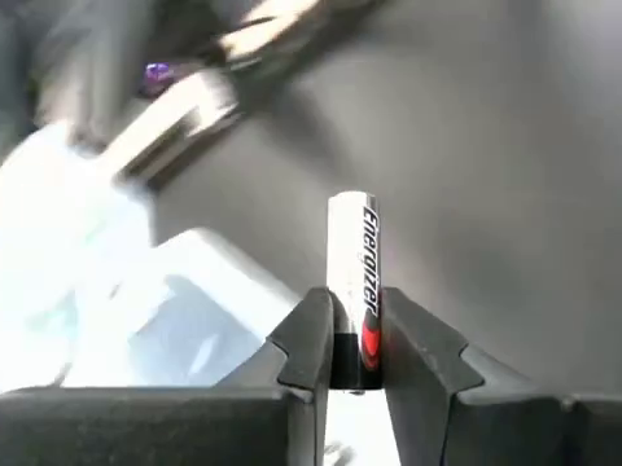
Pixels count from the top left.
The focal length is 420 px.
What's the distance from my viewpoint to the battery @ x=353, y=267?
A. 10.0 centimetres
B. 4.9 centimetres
A
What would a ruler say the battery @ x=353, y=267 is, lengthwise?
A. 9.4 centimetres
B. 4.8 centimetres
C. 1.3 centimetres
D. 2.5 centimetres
B
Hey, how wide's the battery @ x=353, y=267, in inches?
0.5 inches
